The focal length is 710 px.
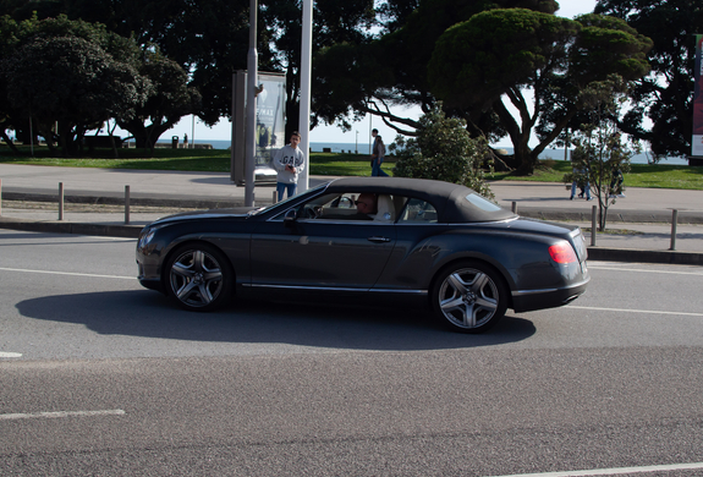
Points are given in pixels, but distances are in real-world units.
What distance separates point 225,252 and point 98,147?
187 feet

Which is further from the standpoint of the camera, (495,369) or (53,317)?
(53,317)

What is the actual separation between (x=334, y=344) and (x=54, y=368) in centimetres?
233

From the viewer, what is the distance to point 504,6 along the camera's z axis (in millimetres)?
42450

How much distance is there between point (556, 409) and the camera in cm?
478

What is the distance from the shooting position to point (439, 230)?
7011mm

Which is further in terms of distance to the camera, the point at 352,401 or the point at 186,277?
the point at 186,277

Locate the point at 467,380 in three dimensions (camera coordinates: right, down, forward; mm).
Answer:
(876, 1075, 5370)

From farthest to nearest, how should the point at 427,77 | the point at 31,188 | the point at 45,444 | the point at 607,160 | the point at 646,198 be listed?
the point at 427,77 > the point at 646,198 > the point at 31,188 > the point at 607,160 > the point at 45,444

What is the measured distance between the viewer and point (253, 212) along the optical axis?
25.2ft

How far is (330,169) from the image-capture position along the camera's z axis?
35.9 m

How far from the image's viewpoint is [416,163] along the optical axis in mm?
15160

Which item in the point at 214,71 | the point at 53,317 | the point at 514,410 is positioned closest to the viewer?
the point at 514,410

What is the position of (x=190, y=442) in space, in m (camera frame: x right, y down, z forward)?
(-0.92, 1.17, 4.08)

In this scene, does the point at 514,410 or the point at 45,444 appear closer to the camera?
the point at 45,444

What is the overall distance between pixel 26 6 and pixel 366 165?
35980mm

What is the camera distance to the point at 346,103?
43900 mm

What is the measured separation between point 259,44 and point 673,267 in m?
44.4

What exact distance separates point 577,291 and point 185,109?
142ft

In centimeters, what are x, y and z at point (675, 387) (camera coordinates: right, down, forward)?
(242, 111, 532)

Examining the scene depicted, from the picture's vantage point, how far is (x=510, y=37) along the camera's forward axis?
36.8m

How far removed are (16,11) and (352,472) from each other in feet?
208

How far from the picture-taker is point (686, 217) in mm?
20829
